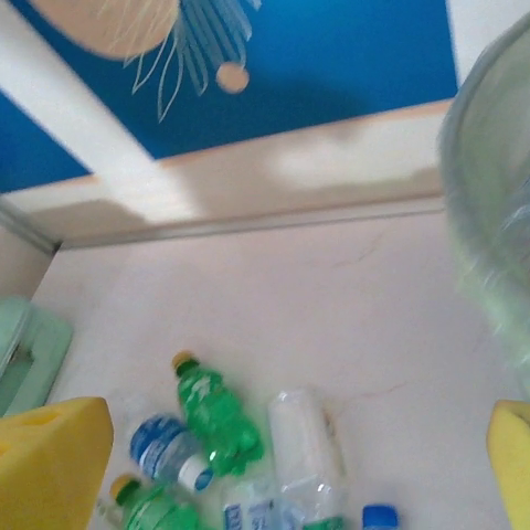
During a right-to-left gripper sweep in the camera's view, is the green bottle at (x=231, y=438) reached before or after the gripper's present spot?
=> after
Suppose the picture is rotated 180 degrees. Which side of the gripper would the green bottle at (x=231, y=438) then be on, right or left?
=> right
